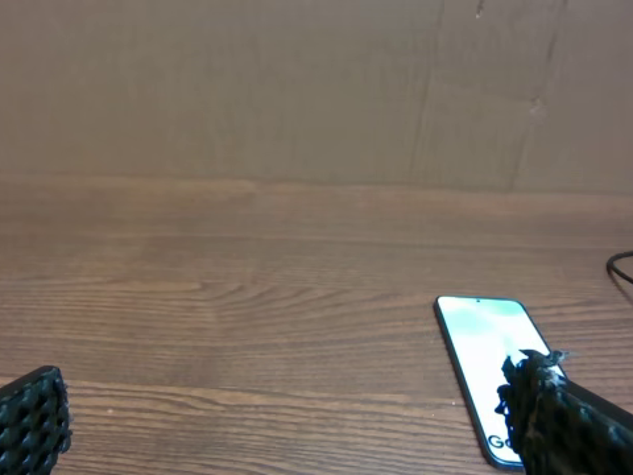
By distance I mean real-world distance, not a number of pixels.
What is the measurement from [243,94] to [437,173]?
0.292 m

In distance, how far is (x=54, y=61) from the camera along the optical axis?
52.6 cm

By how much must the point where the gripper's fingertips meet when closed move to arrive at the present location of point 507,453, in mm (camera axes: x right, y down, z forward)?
(124, 96, 172)

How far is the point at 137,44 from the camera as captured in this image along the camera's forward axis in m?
0.522

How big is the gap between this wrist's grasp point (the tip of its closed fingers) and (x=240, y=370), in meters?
0.232

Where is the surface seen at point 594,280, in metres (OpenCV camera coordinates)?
(0.273, 0.042, 0.448)

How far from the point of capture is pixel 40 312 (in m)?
0.347

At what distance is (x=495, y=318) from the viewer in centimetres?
37.2

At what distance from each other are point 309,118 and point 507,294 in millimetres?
328

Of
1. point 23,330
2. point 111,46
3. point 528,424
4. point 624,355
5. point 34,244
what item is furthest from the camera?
point 111,46

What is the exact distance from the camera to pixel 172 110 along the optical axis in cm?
56.4

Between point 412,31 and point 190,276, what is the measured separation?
1.301 feet

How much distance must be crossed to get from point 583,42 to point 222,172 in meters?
0.487

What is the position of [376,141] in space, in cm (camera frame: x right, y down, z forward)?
(8.1, -13.1, 60.0)

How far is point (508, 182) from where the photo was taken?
0.639 metres

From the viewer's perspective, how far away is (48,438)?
2.92 inches

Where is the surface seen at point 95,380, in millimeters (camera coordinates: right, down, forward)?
(-158, 102, 292)

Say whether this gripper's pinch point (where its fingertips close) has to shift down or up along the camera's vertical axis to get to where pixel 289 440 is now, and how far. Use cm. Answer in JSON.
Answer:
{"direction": "down", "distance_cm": 9.3}

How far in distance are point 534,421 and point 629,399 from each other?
303 millimetres

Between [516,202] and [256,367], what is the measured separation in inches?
17.42

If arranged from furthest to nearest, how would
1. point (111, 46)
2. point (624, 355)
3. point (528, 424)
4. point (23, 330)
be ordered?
point (111, 46) → point (624, 355) → point (23, 330) → point (528, 424)

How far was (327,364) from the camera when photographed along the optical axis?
32.4 cm

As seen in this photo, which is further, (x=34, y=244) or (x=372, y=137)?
(x=372, y=137)

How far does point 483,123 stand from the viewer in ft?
1.954

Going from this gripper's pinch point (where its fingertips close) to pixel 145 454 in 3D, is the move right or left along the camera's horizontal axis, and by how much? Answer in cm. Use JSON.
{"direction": "left", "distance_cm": 9.4}

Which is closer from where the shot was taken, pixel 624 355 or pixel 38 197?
pixel 624 355

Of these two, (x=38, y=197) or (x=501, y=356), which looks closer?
(x=501, y=356)
